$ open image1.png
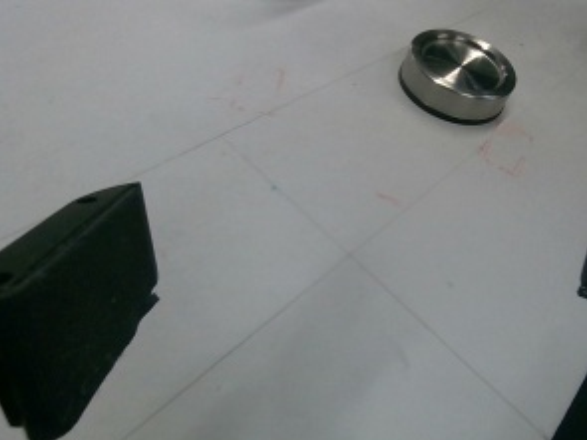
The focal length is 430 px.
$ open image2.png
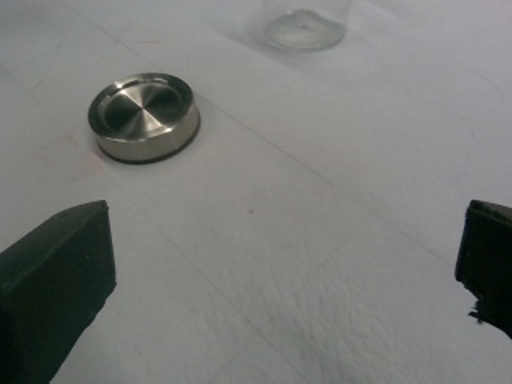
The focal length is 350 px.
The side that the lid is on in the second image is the left.
